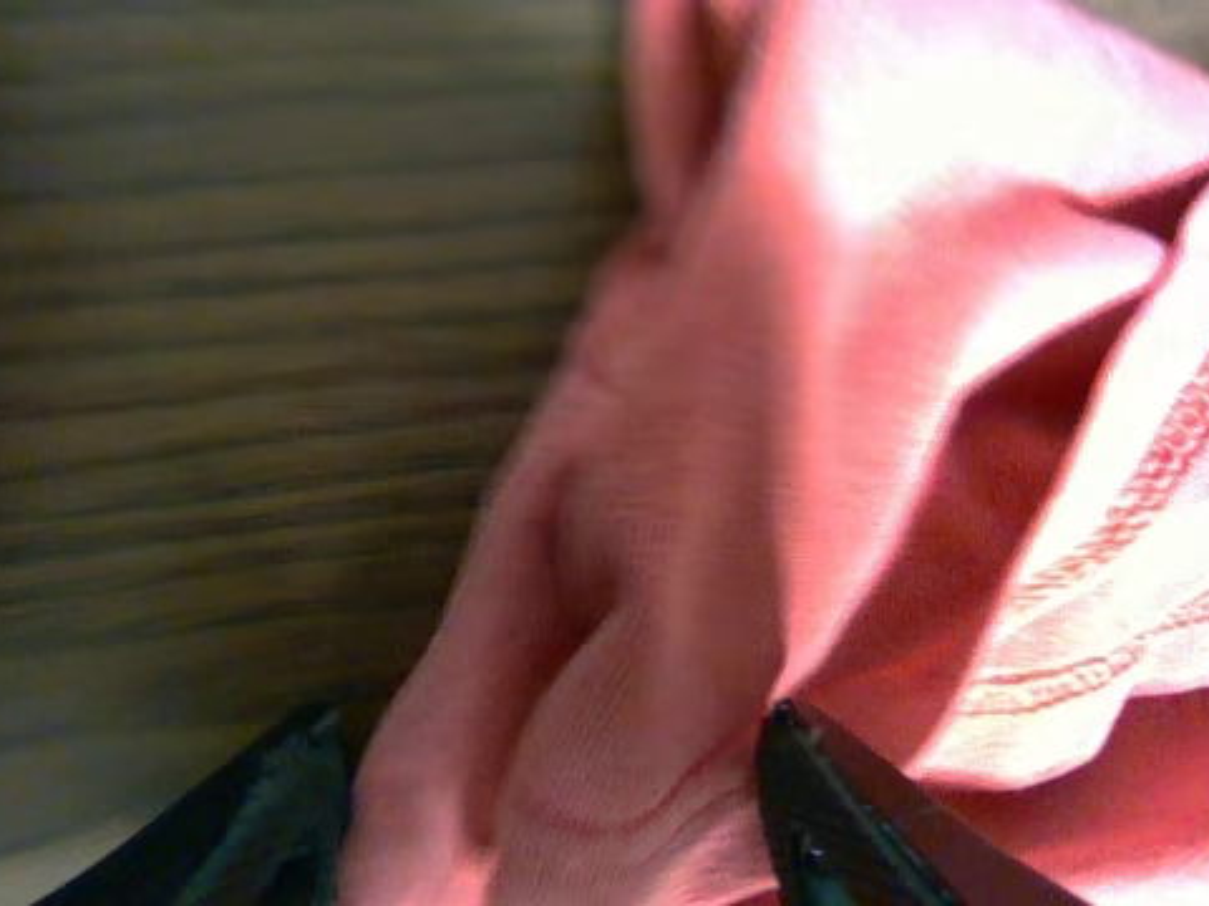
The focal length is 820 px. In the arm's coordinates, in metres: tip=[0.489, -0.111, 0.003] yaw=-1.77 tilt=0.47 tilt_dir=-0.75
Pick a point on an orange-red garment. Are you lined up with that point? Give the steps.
Orange-red garment: at (1056, 590)
Where the gripper would land: (546, 743)
Offset right in the picture: about 0.062 m
Offset up in the picture: about 0.018 m
Picture right, in the arm's axes = (cos(yaw), sin(yaw)) = (cos(-1.77), sin(-1.77)) = (-0.198, -0.980)
Picture up, in the arm's axes = (-sin(yaw), cos(yaw)) = (0.980, -0.198)
Move = offset right * picture right + offset up * picture up = 0.062 * (-0.198, -0.980) + 0.018 * (0.980, -0.198) = (0.005, -0.064) m
Goal = tip + move = (0.489, -0.111) + (0.005, -0.064) = (0.494, -0.175) m
Length of the move = sqrt(0.005^2 + (-0.064)^2) = 0.064 m
Lined up (within 0.02 m)? 0.064 >= 0.02, so no
